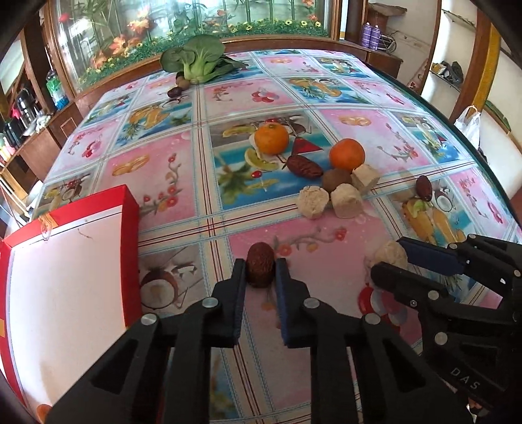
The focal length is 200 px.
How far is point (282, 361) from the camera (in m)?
0.092
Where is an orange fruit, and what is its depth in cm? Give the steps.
Pixel: (270, 137)
Edge pixels: (266, 124), (277, 154)
Size in the image = √((277 − 266)² + (154 − 124)²) = 32 px
Physical size ≈ 2.8 cm
Distance = focal length × physical size ÷ size in the image = 200 × 2.8 ÷ 32 = 17.5 cm
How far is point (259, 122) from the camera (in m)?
0.213
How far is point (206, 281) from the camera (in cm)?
12.1
